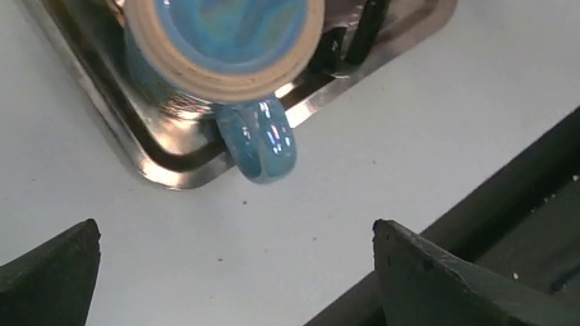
Turning the image 90 degrees counterclockwise, in which half would the tray at column 178, row 155 land, bottom or top?

Bottom

Would nudging the camera rightward bring the tray at column 178, row 155 closer to the middle of the view?

No

